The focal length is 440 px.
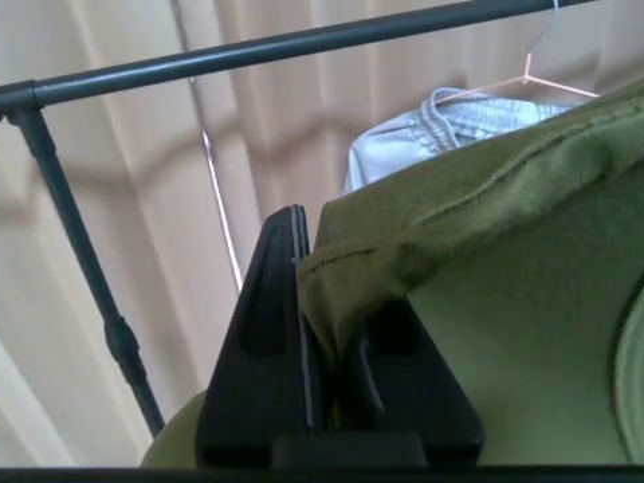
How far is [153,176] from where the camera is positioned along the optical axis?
0.650 metres

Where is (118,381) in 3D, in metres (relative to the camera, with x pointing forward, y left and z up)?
(0.868, 0.415, -0.287)

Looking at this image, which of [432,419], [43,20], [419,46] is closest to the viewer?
[432,419]

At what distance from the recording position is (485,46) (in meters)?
0.726

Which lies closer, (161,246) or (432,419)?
(432,419)

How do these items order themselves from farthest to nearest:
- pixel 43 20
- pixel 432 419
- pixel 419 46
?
pixel 419 46
pixel 43 20
pixel 432 419

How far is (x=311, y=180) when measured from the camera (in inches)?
28.74

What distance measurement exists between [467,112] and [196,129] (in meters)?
0.353

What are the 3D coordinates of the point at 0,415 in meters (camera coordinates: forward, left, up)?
(0.820, 0.640, -0.347)

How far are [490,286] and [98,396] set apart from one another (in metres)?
0.916

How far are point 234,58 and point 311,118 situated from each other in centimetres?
27.1

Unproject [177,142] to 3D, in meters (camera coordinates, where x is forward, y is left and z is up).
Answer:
(0.605, 0.202, 0.139)

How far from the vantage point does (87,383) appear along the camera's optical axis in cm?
81.5

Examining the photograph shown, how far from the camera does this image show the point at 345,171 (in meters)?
0.706

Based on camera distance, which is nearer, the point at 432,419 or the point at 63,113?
the point at 432,419

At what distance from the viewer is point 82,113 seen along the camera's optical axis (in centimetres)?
57.9

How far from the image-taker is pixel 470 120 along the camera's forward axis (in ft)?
1.901

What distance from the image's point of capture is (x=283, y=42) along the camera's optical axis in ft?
1.355

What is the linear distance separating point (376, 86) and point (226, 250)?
34.9cm

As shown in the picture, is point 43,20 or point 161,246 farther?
point 161,246

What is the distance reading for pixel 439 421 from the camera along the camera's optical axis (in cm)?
7.6

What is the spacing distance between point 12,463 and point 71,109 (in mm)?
804

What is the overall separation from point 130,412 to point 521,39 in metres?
1.011
